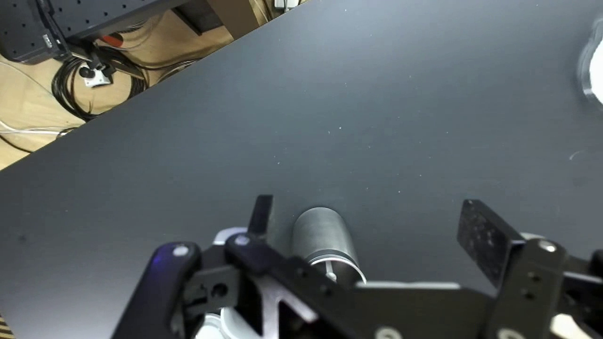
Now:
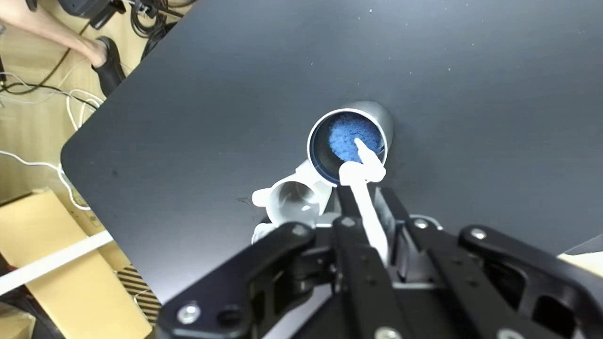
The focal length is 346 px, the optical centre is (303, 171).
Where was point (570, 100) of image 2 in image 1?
hidden
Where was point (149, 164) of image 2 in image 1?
[72, 234]
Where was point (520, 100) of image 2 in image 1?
[451, 228]
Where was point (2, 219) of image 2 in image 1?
out of view
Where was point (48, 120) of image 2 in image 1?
out of view
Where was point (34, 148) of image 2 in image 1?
out of view
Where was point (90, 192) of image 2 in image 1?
out of view
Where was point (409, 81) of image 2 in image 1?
[364, 196]
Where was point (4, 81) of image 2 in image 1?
out of view
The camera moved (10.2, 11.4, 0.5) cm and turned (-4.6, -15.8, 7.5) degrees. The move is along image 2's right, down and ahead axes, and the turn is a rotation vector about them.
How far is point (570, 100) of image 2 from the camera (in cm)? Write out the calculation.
Same point in image 1: hidden, so can't triangulate
Estimated depth ≈ 49.7 cm
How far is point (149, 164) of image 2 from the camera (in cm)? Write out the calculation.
Same point in image 1: (72, 234)
Lens distortion: small
With the camera's turn undone = (72, 234) rotated by (4.6, 15.8, -7.5) degrees = (200, 219)
Disparity in y = 219 − 164 = 55 px
Pixels from centre = 219 − 171 = 48 px
Depth = (focal length × move down − pixels from centre × move ahead) ÷ disparity = (346 × 11.4 − 48 × 0.5) ÷ 55 = (3944.4 − 24) ÷ 55 = 3920.4 ÷ 55 = 71.3 cm
